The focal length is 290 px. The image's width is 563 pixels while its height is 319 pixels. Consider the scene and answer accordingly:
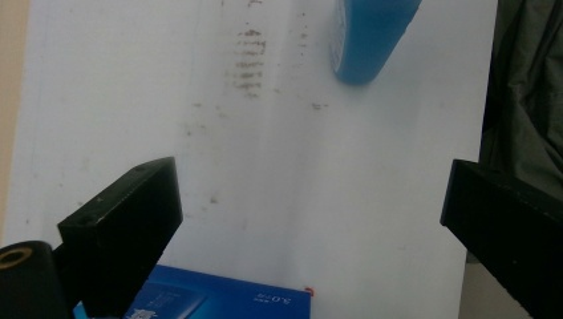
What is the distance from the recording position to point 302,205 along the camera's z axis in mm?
294

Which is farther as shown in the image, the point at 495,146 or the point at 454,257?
the point at 495,146

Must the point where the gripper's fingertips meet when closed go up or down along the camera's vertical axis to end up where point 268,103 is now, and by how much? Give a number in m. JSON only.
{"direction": "up", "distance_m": 0.066}

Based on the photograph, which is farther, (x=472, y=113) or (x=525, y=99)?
(x=525, y=99)

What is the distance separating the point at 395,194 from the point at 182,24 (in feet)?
0.936

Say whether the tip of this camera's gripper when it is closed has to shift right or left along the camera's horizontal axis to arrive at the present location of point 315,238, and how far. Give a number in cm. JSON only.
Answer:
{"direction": "right", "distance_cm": 2.4}

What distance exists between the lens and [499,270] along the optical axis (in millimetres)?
72

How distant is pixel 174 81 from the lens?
0.310 meters

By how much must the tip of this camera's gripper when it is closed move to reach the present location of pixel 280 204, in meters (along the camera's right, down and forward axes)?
(-0.011, 0.038, 0.182)

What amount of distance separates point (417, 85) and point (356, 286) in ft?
0.685

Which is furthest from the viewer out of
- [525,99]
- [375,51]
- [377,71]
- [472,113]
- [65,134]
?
[525,99]

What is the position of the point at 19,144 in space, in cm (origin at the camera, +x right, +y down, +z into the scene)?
(-30.1, -1.8, 32.8)

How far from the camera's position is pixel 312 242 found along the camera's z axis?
292 mm

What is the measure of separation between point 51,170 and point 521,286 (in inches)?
16.05

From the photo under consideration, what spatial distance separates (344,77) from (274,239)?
6.95 inches

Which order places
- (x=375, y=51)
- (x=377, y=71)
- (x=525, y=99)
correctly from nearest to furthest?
1. (x=375, y=51)
2. (x=377, y=71)
3. (x=525, y=99)

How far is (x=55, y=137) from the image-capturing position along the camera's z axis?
1.060ft

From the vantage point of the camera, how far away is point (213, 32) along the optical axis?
307 millimetres

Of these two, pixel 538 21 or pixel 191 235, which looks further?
pixel 538 21

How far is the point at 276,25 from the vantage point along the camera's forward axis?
30.0 cm

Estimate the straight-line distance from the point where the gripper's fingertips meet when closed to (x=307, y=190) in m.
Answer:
0.182

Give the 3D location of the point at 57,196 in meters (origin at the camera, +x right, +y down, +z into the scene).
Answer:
(-0.252, 0.041, 0.322)

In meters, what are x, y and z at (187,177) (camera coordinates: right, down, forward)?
(-0.100, 0.019, 0.307)

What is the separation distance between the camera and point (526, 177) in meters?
0.354

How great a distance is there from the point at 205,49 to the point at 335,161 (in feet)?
0.595

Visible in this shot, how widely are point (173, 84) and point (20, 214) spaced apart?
9.11 inches

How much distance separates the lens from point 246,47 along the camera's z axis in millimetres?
303
